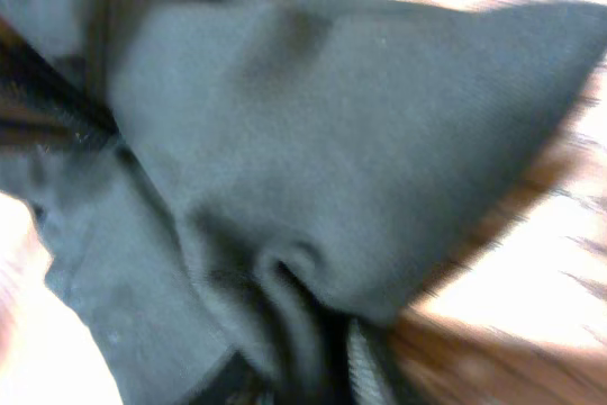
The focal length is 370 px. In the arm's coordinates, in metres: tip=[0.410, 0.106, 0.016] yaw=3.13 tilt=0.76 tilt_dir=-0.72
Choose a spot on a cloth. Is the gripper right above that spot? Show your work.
Cloth: pixel (326, 147)
Going straight down, the gripper lands at: (314, 333)
Gap right in the picture ≈ -0.005 m, after correcting for the viewing angle (in raw pixels, the point is right of the landing spot)
Gap up in the picture ≈ 0.051 m
Picture right, in the arm's axes = (cos(yaw), sin(yaw)) = (cos(3.13), sin(3.13)) = (-1.000, 0.012)
Picture up, in the arm's axes = (-sin(yaw), cos(yaw)) = (-0.012, -1.000)
Move = gap right * picture right + gap up * picture up = -0.005 * (-1.000, 0.012) + 0.051 * (-0.012, -1.000) = (0.004, -0.051) m
Goal = tip + move = (0.410, 0.106) + (0.004, -0.051) = (0.414, 0.055) m
Length of the move = sqrt(0.004^2 + (-0.051)^2) = 0.051 m
Lined up (within 0.02 m)? 0.051 >= 0.02, so no
